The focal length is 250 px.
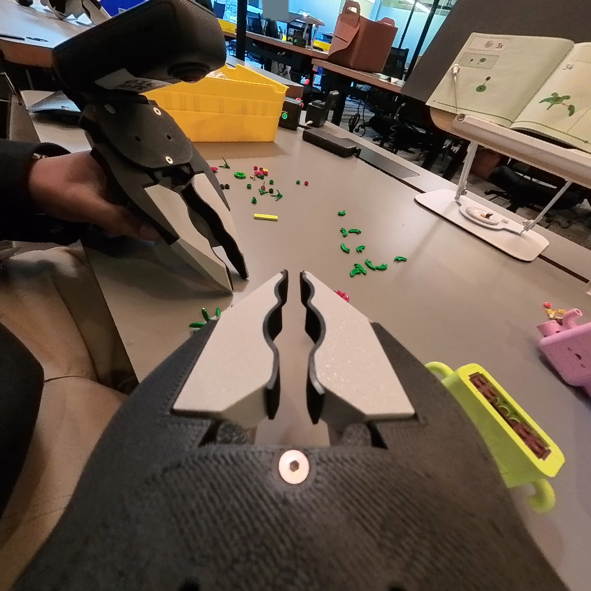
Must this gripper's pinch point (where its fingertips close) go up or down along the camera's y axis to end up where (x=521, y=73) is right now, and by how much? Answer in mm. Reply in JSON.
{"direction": "up", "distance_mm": 295}

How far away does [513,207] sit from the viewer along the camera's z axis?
1.80 meters

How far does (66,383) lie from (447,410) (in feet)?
0.86

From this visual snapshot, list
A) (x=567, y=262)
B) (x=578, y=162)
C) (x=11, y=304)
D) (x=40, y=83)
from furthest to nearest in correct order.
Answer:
1. (x=40, y=83)
2. (x=567, y=262)
3. (x=578, y=162)
4. (x=11, y=304)

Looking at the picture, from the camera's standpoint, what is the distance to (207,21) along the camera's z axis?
13.9 centimetres

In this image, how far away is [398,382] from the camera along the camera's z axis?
0.07 meters

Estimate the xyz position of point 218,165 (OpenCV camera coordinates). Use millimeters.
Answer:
(-131, -221, 423)

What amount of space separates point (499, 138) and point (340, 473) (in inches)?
19.42

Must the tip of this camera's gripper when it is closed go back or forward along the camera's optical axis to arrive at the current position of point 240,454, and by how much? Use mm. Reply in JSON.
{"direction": "back", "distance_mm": 101}

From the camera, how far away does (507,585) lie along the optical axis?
0.121 feet

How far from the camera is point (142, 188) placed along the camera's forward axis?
0.18m

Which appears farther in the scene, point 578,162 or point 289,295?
point 578,162

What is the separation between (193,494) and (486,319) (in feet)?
1.09

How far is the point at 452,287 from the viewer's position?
31.2 cm

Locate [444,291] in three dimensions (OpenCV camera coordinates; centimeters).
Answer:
(18.1, -0.5, 30.2)

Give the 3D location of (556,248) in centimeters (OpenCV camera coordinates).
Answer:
(49.0, -8.7, 46.5)

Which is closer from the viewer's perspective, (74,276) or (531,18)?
(74,276)

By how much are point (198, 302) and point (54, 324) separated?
5.40 inches

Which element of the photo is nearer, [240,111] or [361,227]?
[361,227]

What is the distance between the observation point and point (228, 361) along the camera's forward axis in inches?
3.06

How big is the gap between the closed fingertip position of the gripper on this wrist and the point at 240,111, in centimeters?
48.4

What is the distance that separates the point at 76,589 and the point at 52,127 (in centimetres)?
59.9

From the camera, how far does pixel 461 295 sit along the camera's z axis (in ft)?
0.99

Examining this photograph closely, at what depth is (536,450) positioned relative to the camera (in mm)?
140

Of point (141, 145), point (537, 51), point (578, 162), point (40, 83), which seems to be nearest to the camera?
point (141, 145)

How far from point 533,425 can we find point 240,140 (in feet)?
2.00

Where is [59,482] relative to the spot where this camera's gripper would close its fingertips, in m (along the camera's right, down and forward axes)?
(-0.150, 0.133, 0.005)
